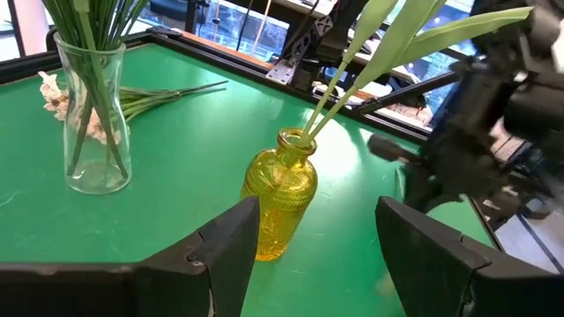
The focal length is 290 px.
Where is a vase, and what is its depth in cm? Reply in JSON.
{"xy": [280, 176], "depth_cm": 23.1}
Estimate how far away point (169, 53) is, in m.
0.631
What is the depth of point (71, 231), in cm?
24.2
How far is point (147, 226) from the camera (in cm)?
26.9
